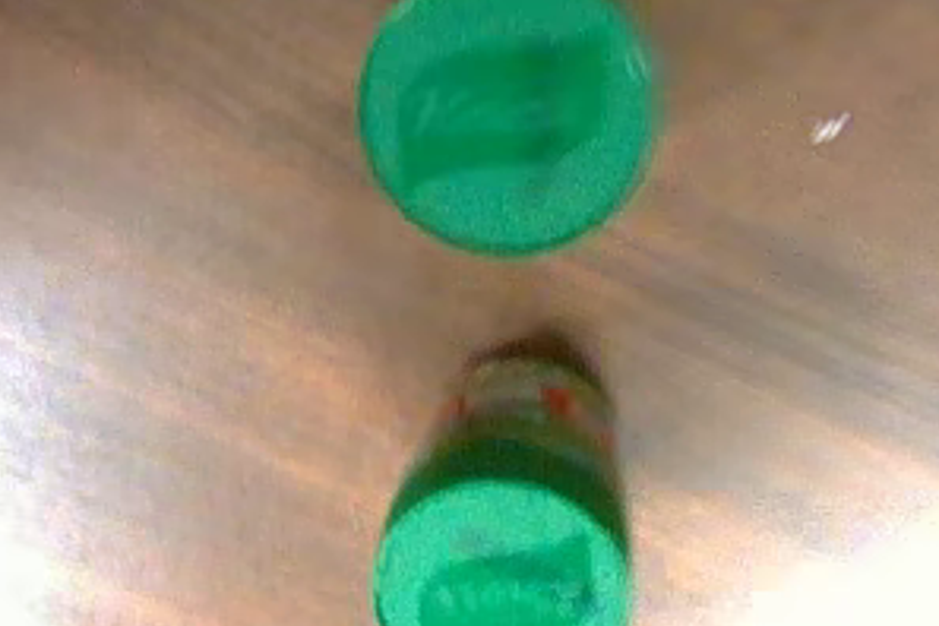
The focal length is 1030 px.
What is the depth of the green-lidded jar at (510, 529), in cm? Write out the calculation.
True size ~ 5.8 cm
Endpoints: (387, 529), (624, 529)
Size in the image = 624 - 387 = 237 px
Distance = focal length * true size / size in the image = 1030 * 5.8 / 237 = 25.2 cm
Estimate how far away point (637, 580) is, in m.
0.35
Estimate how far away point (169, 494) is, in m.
0.35
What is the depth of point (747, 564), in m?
0.34
